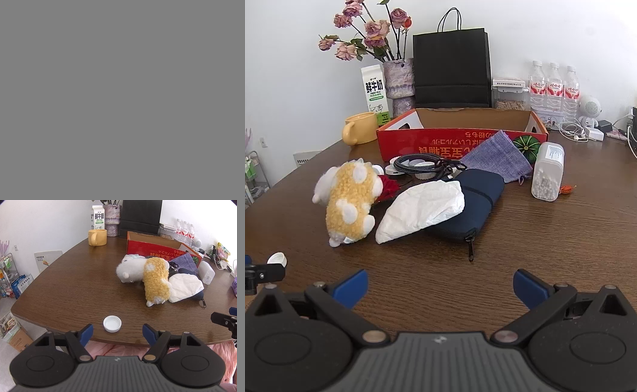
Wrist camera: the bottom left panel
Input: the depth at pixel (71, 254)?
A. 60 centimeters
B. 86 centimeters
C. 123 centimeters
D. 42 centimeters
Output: D.
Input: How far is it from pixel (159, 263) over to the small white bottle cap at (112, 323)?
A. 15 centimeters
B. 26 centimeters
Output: A.
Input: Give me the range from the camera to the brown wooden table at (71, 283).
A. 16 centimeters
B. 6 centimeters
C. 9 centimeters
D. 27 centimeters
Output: D.
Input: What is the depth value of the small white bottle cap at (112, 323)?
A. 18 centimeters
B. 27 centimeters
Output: A.
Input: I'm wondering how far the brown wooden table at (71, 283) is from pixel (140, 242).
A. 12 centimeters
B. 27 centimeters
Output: B.
